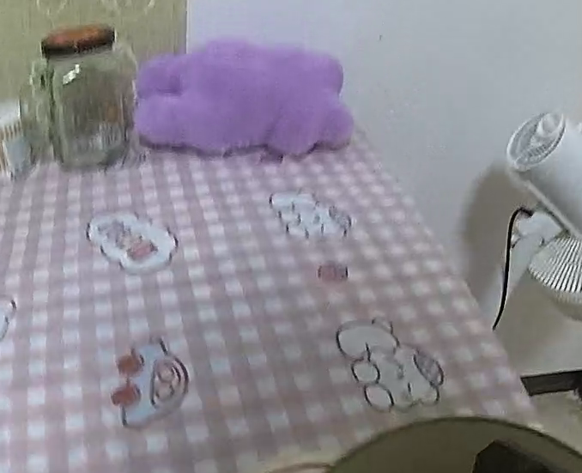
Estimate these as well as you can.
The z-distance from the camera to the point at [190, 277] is 393 millimeters.
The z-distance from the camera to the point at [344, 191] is 519 millimeters.
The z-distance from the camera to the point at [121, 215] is 455 millimeters.
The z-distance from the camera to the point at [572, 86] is 701 millimeters.
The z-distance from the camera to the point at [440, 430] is 153 millimeters.
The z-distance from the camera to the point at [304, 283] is 400 millimeters.
